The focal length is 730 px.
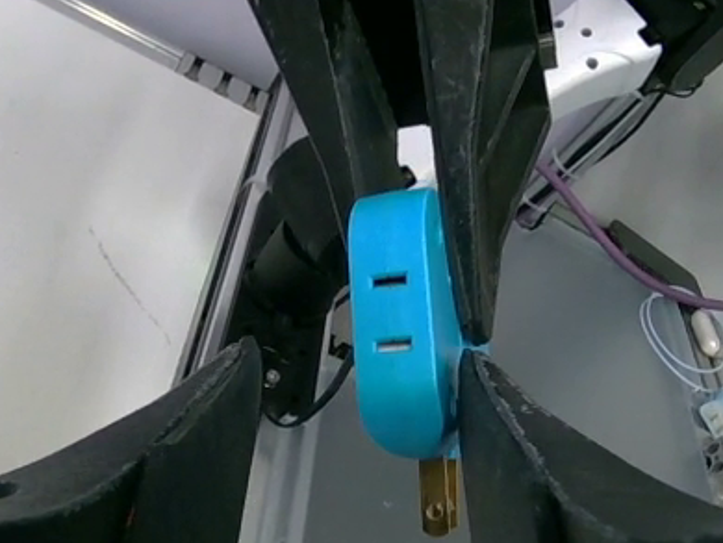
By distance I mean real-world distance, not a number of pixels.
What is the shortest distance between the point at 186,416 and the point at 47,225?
423 millimetres

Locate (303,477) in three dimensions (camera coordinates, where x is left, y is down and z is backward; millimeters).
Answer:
(37, 131, -462)

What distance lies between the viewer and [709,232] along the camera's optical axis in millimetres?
909

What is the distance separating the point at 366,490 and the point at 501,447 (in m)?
0.403

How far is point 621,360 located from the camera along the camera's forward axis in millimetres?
736

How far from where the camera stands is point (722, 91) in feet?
2.578

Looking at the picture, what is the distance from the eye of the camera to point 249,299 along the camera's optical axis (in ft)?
1.683

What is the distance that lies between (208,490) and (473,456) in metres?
0.043

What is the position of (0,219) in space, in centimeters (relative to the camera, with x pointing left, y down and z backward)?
(22.8, -3.3, -46.5)

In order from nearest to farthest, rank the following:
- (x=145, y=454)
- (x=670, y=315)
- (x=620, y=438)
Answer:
(x=145, y=454) < (x=620, y=438) < (x=670, y=315)

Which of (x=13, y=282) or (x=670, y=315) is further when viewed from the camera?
(x=670, y=315)

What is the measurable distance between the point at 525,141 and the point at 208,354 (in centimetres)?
33.8

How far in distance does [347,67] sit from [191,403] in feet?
0.274

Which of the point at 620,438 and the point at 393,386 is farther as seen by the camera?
the point at 620,438

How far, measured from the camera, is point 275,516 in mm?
436

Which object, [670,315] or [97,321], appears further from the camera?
[670,315]

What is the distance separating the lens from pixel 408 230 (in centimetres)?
14.5

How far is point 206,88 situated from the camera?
685 millimetres

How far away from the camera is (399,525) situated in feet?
1.568

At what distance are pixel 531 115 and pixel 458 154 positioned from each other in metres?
0.046

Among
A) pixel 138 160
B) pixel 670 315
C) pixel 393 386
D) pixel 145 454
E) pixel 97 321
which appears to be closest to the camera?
pixel 145 454

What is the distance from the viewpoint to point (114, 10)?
70.0 cm

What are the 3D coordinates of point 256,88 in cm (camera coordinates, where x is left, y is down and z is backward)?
(10.5, -18.5, -73.5)
